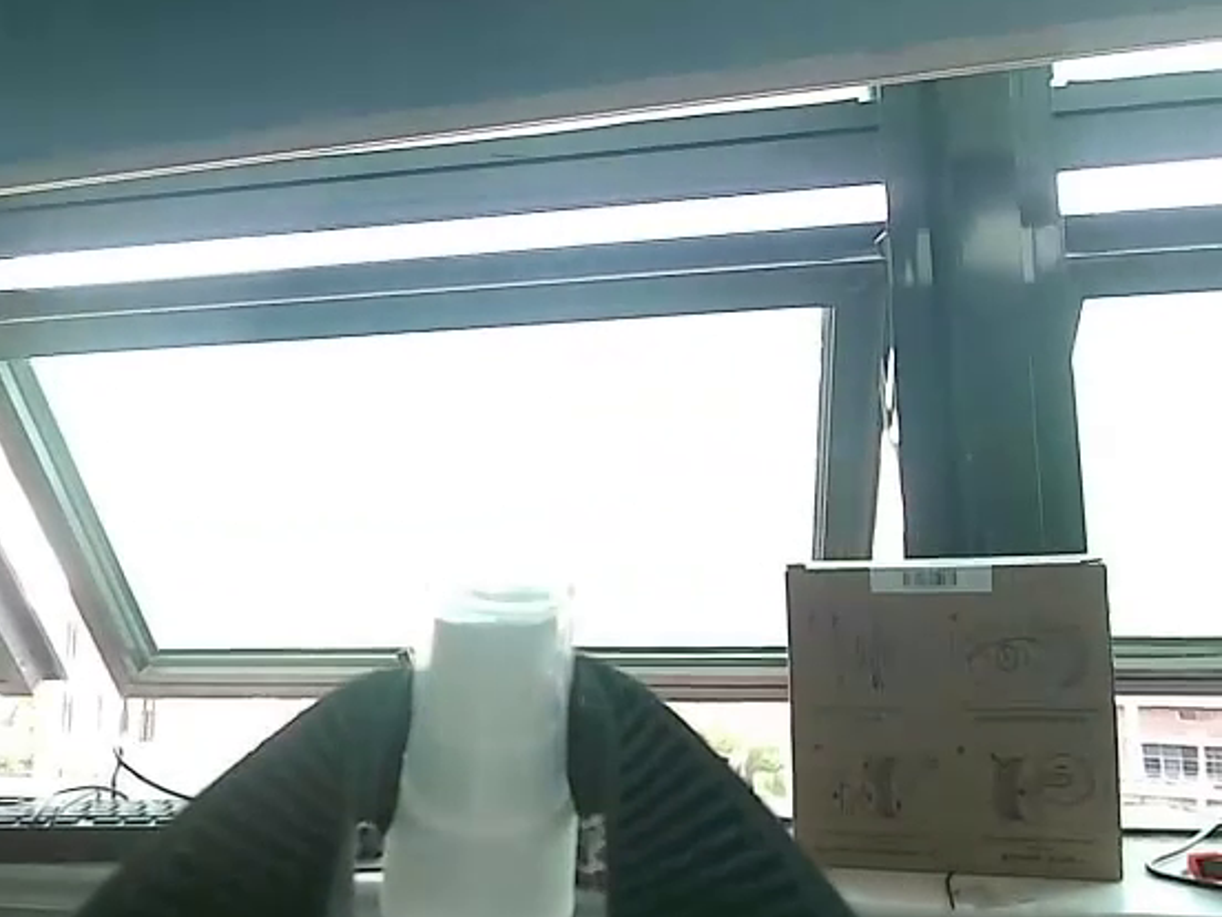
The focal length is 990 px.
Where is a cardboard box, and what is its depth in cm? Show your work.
Position in the image: (953, 725)
Edge pixels: (950, 560), (958, 868)
Size in the image = √((958 - 950)² + (868 - 560)²) = 308 px
Physical size ≈ 18.6 cm
Distance = focal length · physical size / size in the image = 990 · 18.6 / 308 = 59.8 cm
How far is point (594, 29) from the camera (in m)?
0.768
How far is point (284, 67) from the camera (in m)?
0.827
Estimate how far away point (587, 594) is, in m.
1.094
